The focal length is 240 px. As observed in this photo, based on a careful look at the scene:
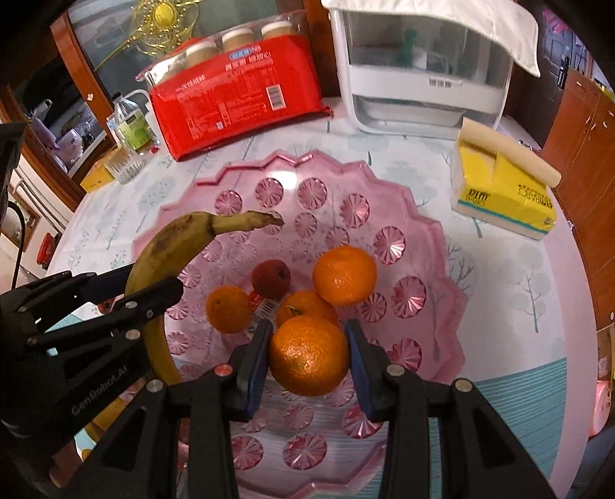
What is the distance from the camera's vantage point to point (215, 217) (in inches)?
5.89

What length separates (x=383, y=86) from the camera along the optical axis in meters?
0.220

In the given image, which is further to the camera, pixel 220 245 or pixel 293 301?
pixel 220 245

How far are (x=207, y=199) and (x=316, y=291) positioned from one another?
0.474 ft

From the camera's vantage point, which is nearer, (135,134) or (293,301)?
(293,301)

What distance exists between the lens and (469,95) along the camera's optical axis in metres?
0.193

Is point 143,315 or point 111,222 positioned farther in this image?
point 111,222

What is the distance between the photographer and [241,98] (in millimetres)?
294

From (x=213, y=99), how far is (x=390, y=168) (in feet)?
0.967

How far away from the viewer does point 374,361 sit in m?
0.081

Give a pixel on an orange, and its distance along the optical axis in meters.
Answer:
(309, 355), 0.092 meters

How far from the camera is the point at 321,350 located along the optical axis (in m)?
0.093

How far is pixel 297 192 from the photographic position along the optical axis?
0.697ft

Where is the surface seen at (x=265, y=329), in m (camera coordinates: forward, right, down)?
(0.103, -0.020, 0.030)

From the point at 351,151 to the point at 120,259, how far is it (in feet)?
1.254

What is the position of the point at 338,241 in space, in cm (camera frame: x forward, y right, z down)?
(20.3, 2.6, -2.0)

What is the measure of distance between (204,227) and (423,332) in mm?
156

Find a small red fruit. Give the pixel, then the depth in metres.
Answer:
[271,278], 0.188 metres

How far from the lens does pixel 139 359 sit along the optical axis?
0.231ft
